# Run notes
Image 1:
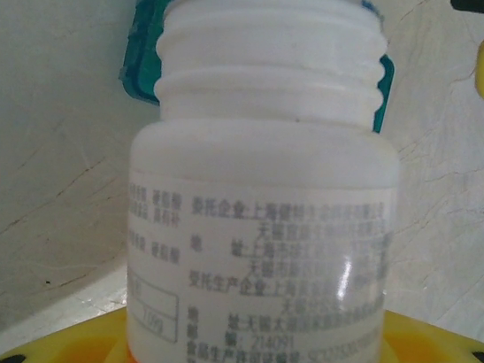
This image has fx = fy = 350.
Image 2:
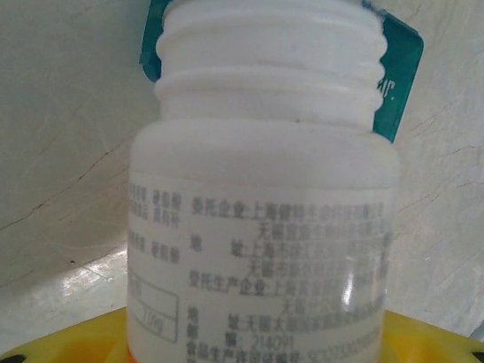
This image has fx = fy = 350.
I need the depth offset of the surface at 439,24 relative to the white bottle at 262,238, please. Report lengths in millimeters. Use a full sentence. Depth-wise, the surface at 439,24 exceeds the white bottle at 262,238 by 101 millimetres.
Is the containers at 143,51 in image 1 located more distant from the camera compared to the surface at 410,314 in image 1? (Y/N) N
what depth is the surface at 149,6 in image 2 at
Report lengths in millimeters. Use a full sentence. The camera sees the surface at 149,6 in image 2 at a depth of 91 millimetres.
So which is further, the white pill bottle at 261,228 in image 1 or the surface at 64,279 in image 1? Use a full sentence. Out of the white pill bottle at 261,228 in image 1 and the surface at 64,279 in image 1, the one further from the camera is the surface at 64,279 in image 1.
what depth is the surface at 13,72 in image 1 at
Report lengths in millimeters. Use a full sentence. The distance from the camera to the surface at 13,72 in image 1 is 86 millimetres.
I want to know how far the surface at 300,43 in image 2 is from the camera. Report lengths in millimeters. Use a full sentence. Measured from the camera, the surface at 300,43 in image 2 is 51 millimetres away.
